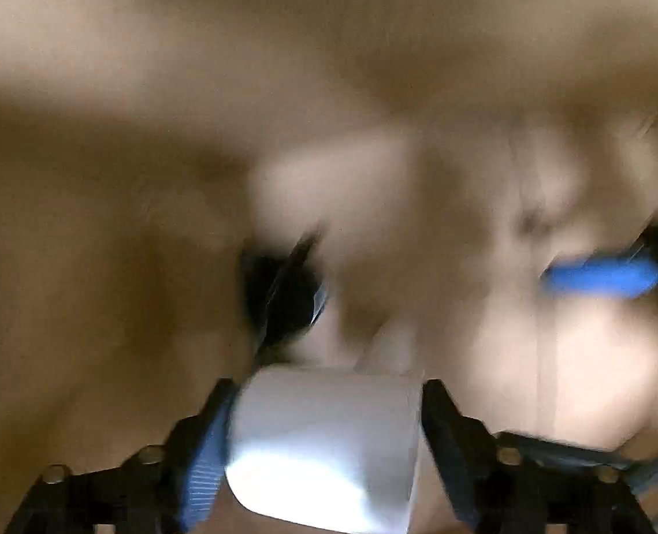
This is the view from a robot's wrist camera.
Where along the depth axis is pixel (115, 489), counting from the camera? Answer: 6.1 cm
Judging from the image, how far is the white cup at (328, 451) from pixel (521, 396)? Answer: 19.8 cm
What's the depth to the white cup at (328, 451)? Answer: 9.1 cm
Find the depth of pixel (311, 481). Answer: 8.9 cm
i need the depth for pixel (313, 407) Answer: 9.9 cm
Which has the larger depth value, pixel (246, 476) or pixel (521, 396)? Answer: pixel (521, 396)
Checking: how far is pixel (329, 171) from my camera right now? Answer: 22.4 cm
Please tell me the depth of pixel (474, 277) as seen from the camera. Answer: 22.1 cm
